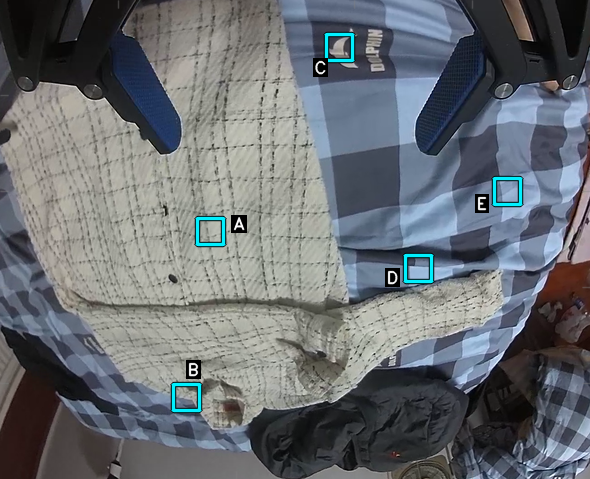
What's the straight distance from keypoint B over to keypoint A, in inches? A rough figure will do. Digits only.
19
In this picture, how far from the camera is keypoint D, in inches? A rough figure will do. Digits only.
15
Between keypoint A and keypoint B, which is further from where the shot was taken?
keypoint B
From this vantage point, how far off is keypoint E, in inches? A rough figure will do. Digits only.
12
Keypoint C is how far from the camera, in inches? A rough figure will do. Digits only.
9
